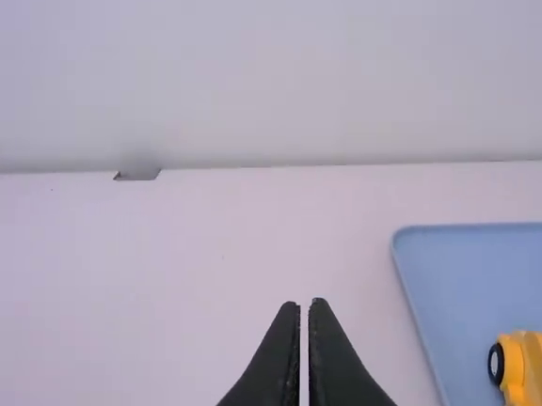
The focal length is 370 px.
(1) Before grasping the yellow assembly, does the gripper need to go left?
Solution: no
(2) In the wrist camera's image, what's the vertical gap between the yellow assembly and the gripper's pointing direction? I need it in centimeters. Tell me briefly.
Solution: Just 14.0 cm down.
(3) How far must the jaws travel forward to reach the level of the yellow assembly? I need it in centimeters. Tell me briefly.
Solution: 9.3 cm along the approach axis.
